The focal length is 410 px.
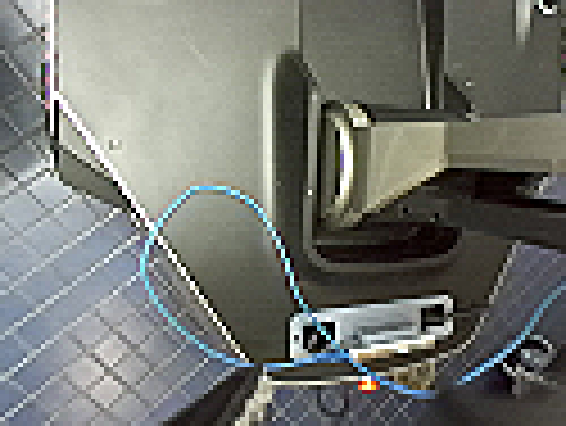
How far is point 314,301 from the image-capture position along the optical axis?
447 millimetres

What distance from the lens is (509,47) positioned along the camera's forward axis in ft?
1.733

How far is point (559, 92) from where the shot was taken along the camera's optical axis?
0.559 meters

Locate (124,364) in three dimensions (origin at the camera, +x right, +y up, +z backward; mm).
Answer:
(-275, -266, -721)

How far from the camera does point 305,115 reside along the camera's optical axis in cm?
42.6

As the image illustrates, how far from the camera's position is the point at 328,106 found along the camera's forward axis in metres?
0.395

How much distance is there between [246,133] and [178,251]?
0.136 metres

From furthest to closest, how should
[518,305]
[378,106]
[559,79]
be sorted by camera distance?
[518,305] > [559,79] > [378,106]

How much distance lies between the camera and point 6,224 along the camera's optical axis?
64.6cm

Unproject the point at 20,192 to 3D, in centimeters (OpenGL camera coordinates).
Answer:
(-39.9, 3.1, -64.7)

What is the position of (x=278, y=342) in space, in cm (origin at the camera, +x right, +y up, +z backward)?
(-0.4, -14.2, -44.2)

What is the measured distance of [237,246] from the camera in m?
0.419

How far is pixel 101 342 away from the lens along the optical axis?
0.707 m

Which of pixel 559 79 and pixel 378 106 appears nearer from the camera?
pixel 378 106

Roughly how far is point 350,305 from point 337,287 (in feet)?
0.094

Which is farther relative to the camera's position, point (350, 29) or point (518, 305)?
point (518, 305)

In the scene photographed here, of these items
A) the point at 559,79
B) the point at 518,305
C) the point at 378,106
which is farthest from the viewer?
the point at 518,305

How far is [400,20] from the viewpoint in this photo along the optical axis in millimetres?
516

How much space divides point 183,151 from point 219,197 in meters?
0.056

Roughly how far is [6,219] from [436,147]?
64.4cm

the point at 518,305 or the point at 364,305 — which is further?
the point at 518,305

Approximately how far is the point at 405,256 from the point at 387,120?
17.4 centimetres

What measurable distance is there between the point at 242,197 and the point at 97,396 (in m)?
0.518
